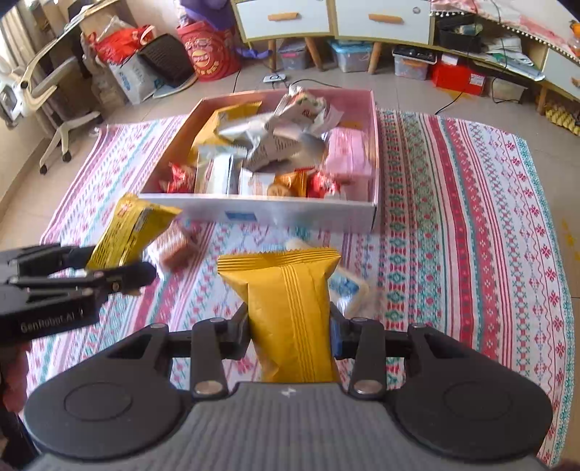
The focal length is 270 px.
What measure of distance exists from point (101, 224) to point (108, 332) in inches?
6.63

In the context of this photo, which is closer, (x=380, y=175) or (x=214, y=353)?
(x=214, y=353)

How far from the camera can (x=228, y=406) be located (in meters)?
0.050

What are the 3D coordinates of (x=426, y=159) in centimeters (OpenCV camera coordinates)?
(16.9, -10.6, 28.5)

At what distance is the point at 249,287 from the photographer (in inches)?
4.80

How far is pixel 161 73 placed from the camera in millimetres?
1084

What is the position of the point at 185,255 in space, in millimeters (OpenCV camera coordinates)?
(-108, 9, 269)

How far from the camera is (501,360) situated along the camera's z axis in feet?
0.542

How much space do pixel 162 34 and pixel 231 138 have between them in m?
1.456

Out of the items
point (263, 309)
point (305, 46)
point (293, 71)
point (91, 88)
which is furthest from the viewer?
point (91, 88)

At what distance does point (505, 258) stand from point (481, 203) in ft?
0.233

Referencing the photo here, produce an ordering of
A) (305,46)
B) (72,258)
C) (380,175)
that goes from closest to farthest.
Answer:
(72,258) → (380,175) → (305,46)

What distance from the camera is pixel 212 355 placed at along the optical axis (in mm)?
71

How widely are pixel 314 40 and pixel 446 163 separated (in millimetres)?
994

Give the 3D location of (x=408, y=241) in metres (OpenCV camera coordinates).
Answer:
(0.115, -0.005, 0.239)

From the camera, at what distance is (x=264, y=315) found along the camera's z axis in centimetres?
11.5

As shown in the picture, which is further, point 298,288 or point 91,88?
point 91,88

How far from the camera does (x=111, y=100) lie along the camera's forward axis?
1.295m

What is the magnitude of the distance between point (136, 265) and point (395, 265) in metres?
0.211

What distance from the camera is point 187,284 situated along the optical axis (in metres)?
0.259

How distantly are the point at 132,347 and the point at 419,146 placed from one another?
1.141 ft

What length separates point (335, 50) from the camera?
0.939 m

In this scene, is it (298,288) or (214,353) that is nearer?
(214,353)
